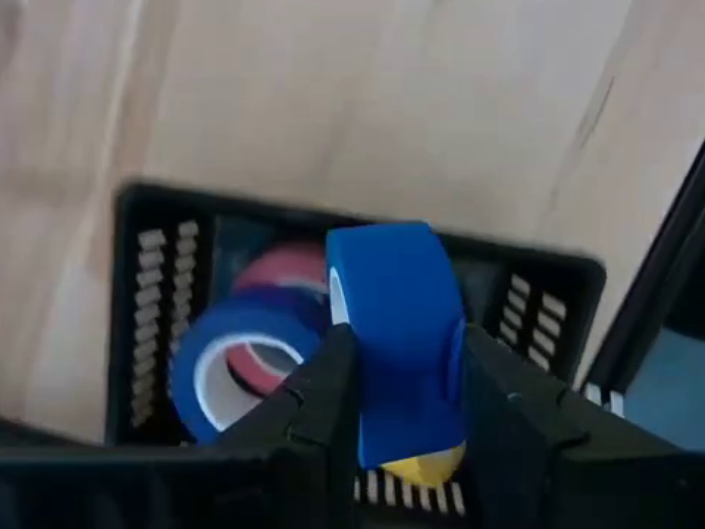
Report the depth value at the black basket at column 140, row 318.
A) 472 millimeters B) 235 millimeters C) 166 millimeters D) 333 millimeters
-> C)
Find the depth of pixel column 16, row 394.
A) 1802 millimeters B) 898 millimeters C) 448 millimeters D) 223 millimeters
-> D)
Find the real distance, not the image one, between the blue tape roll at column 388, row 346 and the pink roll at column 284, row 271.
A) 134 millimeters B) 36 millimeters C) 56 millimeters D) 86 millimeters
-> D)
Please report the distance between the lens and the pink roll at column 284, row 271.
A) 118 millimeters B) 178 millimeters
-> B)
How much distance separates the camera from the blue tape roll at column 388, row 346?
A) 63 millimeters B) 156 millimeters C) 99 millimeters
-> C)
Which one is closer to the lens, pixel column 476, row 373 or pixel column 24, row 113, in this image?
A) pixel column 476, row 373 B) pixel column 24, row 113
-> A)
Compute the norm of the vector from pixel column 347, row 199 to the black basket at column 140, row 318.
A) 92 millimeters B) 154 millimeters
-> A)
